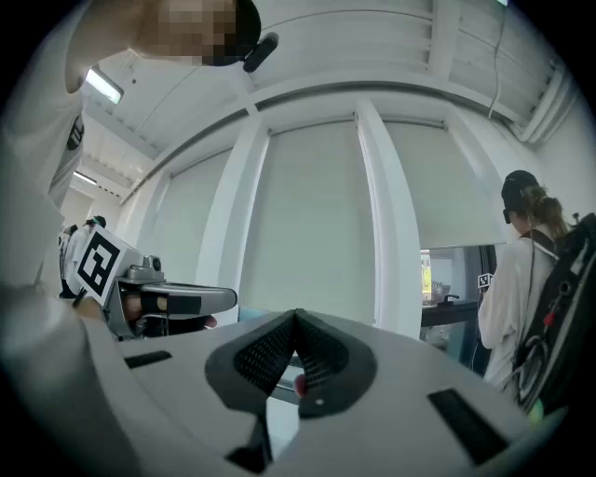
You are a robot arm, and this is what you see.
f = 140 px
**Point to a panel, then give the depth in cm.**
(312, 215), 75cm

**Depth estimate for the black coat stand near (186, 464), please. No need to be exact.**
No black coat stand in view, so I can't say.

